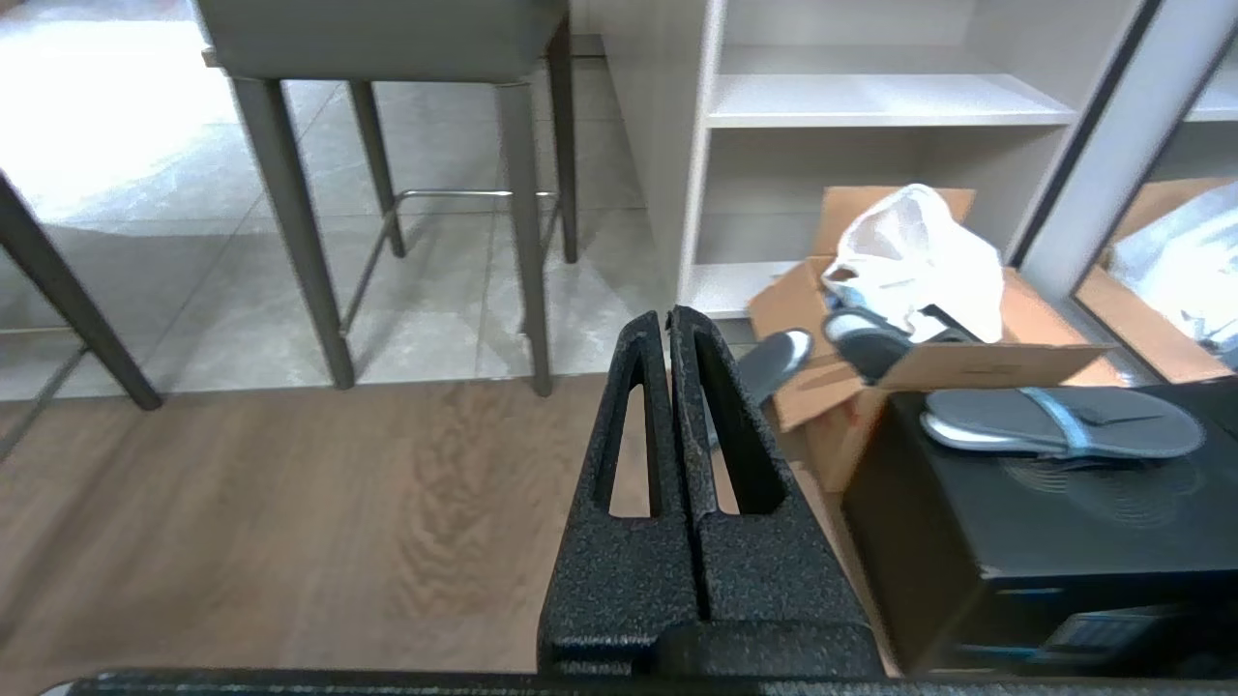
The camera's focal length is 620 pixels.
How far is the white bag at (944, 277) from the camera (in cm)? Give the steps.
True span ≈ 24.1 cm
Opposite edges: (851, 224), (999, 309)
Apparent span = √((999 - 851)² + (309 - 224)²) = 171 px
Depth = focal length × true span / apparent span = 620 × 24.1 / 171 = 87.4 cm
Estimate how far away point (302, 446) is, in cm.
98.5
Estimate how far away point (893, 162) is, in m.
1.32
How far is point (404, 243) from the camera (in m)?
1.44
